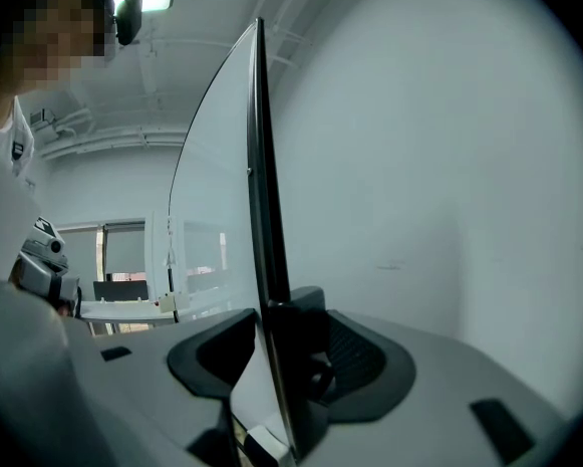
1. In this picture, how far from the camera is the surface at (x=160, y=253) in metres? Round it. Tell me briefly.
Looks like 1.5 metres.
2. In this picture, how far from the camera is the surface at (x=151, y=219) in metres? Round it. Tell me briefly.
Looks like 1.4 metres.
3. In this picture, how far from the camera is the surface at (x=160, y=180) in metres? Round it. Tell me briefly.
Looks like 1.6 metres.
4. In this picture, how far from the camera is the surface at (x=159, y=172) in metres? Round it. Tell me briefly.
Looks like 1.6 metres.
